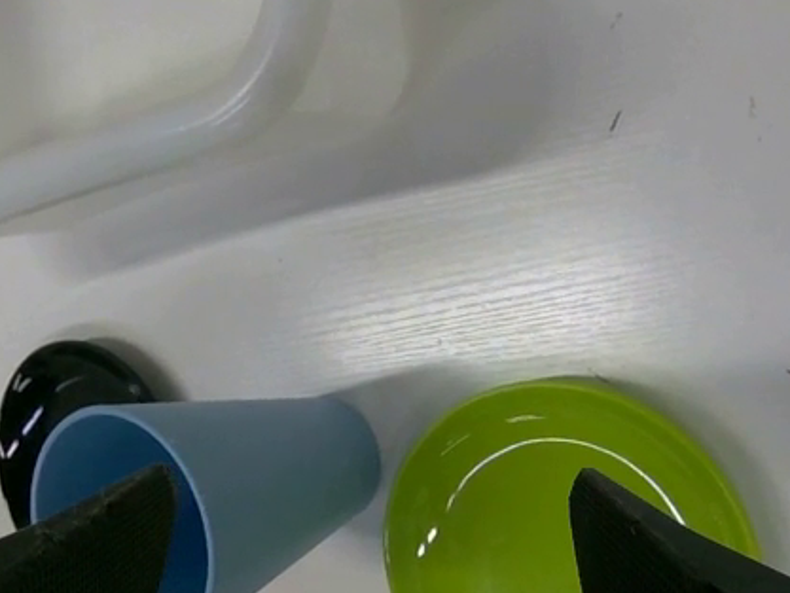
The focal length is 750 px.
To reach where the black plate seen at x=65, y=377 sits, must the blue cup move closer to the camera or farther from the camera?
farther
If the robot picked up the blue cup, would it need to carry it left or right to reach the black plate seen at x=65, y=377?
left
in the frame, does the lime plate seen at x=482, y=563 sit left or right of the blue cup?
right
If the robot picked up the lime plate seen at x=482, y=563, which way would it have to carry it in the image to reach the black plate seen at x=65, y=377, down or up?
up
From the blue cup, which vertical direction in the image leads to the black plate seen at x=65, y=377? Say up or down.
up
